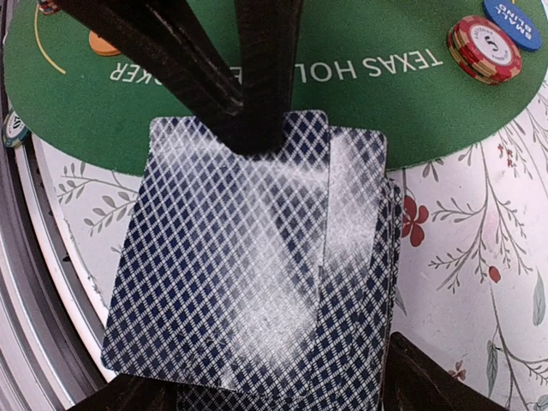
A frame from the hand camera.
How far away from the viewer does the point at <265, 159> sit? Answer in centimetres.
8.5 cm

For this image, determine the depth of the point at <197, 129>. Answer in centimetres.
8.9 cm

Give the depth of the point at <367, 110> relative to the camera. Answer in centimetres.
11.1 cm

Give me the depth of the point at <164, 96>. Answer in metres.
0.116 m

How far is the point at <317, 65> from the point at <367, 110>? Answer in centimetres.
3.0 cm

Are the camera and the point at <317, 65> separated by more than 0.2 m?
No

